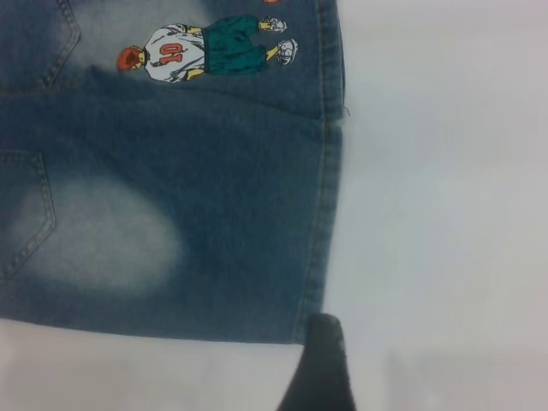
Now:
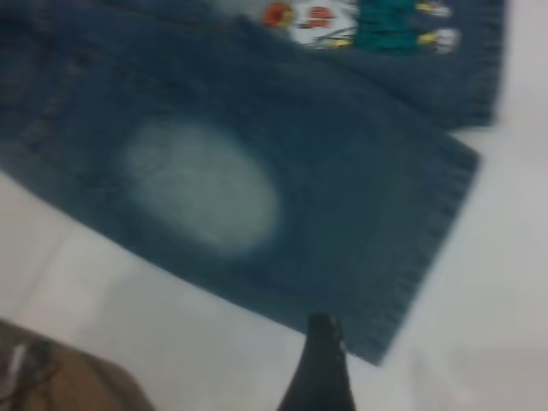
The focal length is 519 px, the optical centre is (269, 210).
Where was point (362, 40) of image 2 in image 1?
[213, 67]
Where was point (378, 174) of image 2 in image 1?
[259, 182]
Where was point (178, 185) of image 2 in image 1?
[73, 243]
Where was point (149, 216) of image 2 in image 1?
[51, 281]
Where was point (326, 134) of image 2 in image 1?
[203, 159]
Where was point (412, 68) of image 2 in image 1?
[264, 82]
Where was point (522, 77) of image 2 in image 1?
[359, 67]
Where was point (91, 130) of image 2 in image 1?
out of view
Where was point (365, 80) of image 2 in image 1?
[225, 101]
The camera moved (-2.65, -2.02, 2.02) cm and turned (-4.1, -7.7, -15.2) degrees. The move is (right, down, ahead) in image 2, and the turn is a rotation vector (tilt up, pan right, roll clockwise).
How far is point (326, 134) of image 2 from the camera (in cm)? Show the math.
Match in image 1: (203, 159)
Lens distortion: small
Corrected for the turn = (203, 159) rotated by (4.1, 7.7, 15.2) degrees = (293, 116)
Disparity in x = 293 - 326 = -33 px
Pixels from centre = 293 - 269 = 24 px
Depth = (focal length · move right - pixels from centre · move ahead) / disparity = (519 · (-2.65) - 24 · 2.02) / (-33) = (-1375.35 - 48.48) / (-33) = -1423.83 / (-33) = 43.1 cm
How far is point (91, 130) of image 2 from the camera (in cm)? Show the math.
Match in image 1: out of view, so can't triangulate
Estimated depth ≈ 49.9 cm
